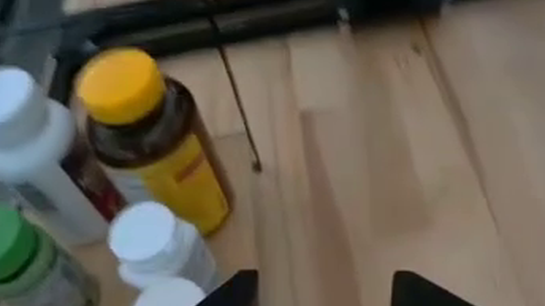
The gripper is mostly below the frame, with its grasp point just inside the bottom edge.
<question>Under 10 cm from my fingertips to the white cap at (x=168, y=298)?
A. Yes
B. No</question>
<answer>B</answer>
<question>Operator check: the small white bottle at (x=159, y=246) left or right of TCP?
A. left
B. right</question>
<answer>A</answer>
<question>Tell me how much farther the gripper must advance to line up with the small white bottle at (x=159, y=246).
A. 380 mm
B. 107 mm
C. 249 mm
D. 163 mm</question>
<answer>D</answer>
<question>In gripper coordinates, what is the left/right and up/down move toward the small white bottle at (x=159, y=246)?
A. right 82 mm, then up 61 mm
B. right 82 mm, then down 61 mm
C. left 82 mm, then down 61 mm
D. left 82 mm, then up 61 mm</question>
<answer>C</answer>
